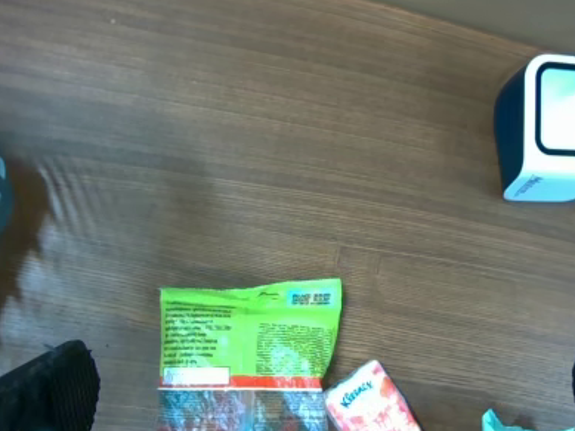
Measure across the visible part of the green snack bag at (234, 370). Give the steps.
Physical size ≈ 12.0 cm
Endpoints: (160, 370), (324, 370)
Apparent size = 324 - 160 = 164 px
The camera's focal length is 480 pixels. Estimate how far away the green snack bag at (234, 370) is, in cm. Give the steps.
Depth = focal length * physical size / apparent size = 480 * 12.0 / 164 = 35.1 cm
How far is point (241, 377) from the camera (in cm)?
35.1
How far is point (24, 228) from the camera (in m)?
0.384
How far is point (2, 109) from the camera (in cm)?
41.3
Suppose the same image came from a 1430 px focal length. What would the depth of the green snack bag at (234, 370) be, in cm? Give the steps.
Depth = focal length * physical size / apparent size = 1430 * 12.0 / 164 = 104.6 cm
